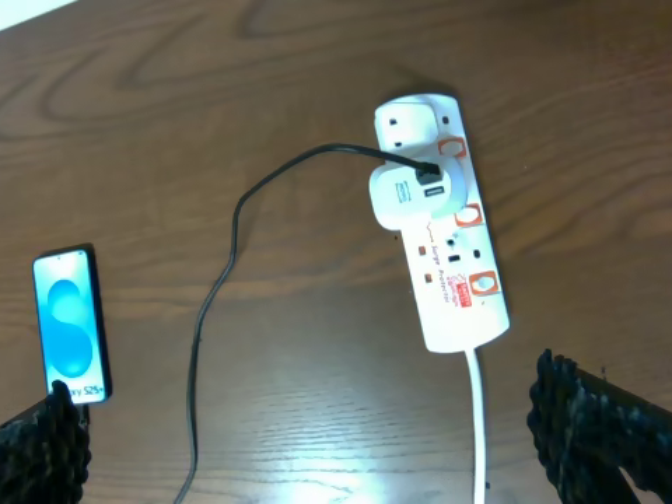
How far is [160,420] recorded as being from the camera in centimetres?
43.3

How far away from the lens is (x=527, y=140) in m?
0.384

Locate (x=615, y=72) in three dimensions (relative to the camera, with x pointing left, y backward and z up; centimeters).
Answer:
(-21.6, -37.4, 14.0)

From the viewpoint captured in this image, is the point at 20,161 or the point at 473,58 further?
the point at 20,161

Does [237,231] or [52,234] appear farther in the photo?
[52,234]

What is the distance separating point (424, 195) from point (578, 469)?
10.71 inches

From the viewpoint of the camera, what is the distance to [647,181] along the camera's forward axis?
0.368 m

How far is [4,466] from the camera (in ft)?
0.222

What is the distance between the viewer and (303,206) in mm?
414

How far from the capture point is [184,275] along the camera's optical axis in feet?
1.421

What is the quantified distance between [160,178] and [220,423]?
0.247 m

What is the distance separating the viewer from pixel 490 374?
383mm

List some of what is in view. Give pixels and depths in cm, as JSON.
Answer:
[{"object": "white adapter", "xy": [403, 196], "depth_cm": 34.0}]

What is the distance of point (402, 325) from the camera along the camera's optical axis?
396mm

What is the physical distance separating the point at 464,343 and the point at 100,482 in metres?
0.387

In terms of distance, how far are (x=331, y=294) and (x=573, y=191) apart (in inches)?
8.35

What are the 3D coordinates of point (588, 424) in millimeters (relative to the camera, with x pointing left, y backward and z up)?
(-42, -79, -29)

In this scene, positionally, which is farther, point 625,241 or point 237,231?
point 237,231
